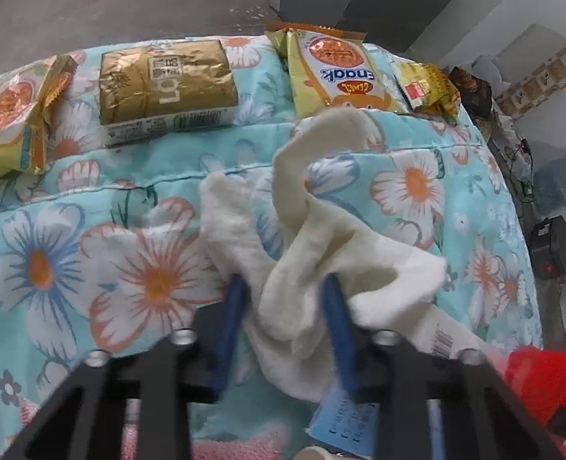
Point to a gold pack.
166,84
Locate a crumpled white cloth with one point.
327,235
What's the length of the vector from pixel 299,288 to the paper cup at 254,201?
I can't find the paper cup in this picture.
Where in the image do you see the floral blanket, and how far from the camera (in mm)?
42,264, 97 mm
